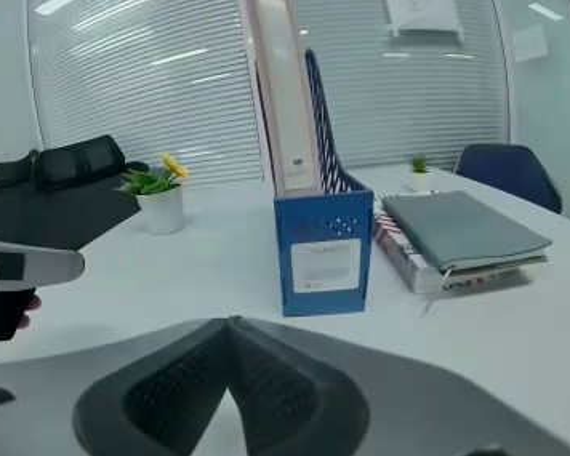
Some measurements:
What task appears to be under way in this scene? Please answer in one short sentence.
A binder appears to be being placed into or removed from the blue file holder.

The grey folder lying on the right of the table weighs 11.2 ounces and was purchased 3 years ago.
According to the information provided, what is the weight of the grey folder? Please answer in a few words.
11.2 ounces.

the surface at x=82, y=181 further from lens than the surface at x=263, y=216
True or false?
True

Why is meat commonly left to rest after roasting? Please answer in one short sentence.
Resting helps the meat retain its juices when it is carved.

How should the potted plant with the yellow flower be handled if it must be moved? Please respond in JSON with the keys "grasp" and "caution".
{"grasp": "Hold the white pot by its sides", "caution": "Keep it upright and avoid pressing on the flower or leaves"}

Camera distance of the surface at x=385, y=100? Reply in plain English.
Its depth is about 32 inches.

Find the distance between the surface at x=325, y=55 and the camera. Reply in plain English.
The depth is 29 inches.

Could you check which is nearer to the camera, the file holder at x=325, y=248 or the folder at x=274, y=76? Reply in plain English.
the folder

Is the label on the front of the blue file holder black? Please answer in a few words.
No, the label is white.

